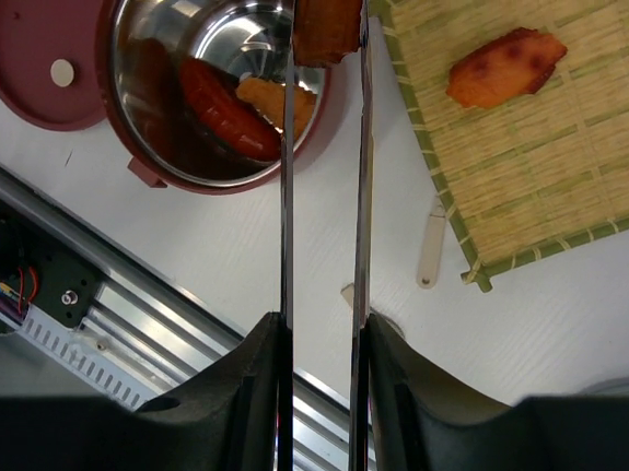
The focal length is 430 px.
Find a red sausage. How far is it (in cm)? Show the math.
Location: (231, 119)
Endpoints: (211, 129), (239, 101)
Size in pixels = √((239 - 211)² + (129 - 101)²) = 40 px
Actual size ≈ 3.0 cm
Distance = focal length · actual size / size in pixels = 430 · 3.0 / 40 = 32.2 cm
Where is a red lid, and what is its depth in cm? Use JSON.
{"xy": [22, 35], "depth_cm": 35.2}
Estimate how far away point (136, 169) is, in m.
0.264
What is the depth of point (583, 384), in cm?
33.9
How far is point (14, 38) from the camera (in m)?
0.353
